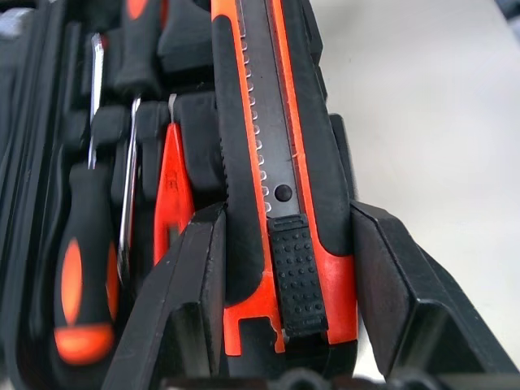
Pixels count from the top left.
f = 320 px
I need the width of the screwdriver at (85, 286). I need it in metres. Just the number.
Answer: 0.022
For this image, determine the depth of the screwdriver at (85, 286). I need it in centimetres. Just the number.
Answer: 12.6
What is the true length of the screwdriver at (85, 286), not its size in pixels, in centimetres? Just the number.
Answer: 8.5
